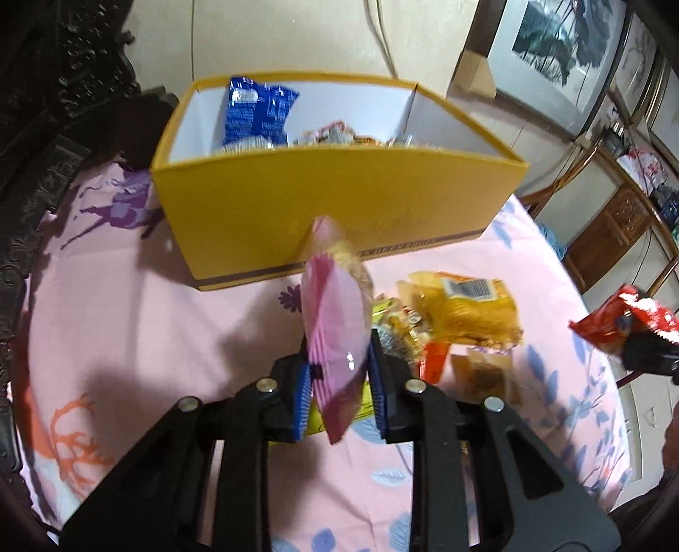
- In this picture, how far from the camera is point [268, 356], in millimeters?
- 180 mm
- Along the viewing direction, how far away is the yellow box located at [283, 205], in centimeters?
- 15.6 cm
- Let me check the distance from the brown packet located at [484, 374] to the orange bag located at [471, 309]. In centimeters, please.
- 5.7 cm
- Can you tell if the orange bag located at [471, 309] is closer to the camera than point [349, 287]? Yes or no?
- No
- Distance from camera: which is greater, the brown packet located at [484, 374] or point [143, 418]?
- The brown packet located at [484, 374]
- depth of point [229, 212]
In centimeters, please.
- 14.5 cm
